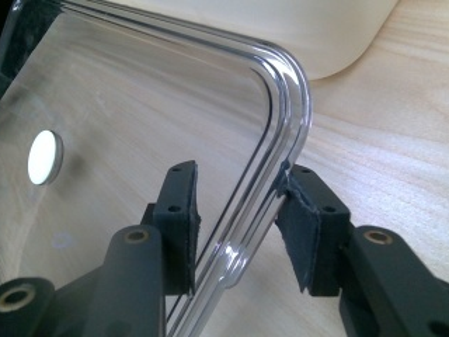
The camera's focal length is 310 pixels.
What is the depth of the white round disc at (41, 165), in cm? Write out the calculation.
True size ≈ 3.9 cm
Edges: (38, 185), (49, 131)
Size in pixels = sqrt((49 - 38)^2 + (185 - 131)^2) = 55 px
Distance from the camera = focal length * true size / size in pixels = 310 * 3.9 / 55 = 22.0 cm
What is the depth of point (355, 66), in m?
0.13
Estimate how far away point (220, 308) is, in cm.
12.6
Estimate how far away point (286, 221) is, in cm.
9.3
